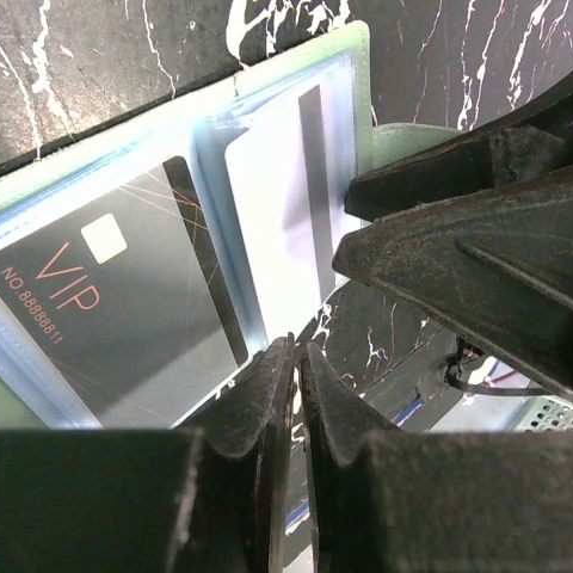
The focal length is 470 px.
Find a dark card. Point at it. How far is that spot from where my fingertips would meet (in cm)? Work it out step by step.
Where the fingertips would meet: pixel (296, 349), depth ≈ 14.9 cm
Dark card: pixel (115, 287), depth ≈ 12.2 cm
Ahead = object depth - fingertip depth = 12.2 - 14.9 = -2.7 cm
Right of the fingertips ≈ -4.7 cm
Down from the fingertips ≈ -2.0 cm
Distance = √(ahead² + right² + down²) = √((-2.7)² + (-4.7)² + (-2.0)²) = 5.8 cm
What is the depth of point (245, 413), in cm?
8.6
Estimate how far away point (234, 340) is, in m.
0.167
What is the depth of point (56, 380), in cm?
12.3
